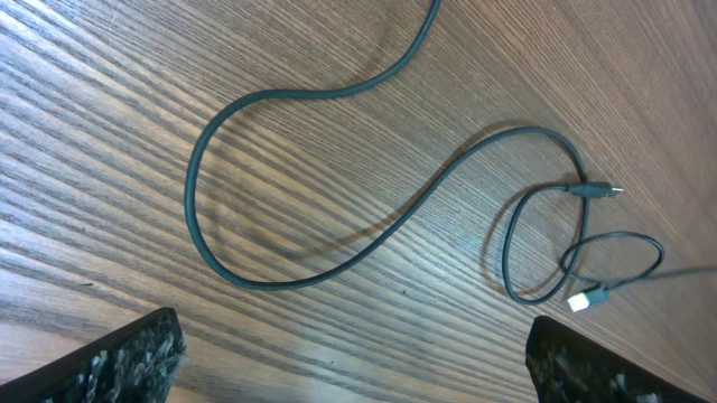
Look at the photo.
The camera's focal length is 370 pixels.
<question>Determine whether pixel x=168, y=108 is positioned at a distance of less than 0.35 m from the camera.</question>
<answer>yes</answer>
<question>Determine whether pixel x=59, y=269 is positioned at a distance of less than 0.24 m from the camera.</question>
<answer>yes</answer>
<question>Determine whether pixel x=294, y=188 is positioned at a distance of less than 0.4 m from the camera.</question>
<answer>yes</answer>
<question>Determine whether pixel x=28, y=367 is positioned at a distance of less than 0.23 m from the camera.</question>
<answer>yes</answer>
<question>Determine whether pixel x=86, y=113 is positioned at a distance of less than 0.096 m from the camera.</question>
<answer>no</answer>
